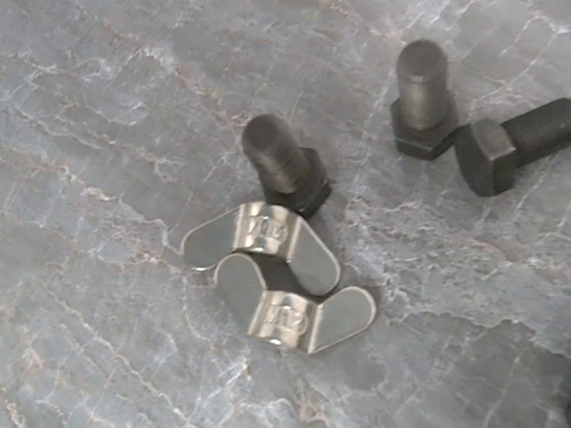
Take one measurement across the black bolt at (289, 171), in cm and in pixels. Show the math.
Physical size ≈ 4.0 cm
Edges: (262, 114), (310, 215)
Size in the image = sqrt((310 - 262)^2 + (215 - 114)^2) = 112 px
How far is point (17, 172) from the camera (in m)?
0.22
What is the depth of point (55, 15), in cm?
24.0
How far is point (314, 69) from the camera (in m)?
0.20
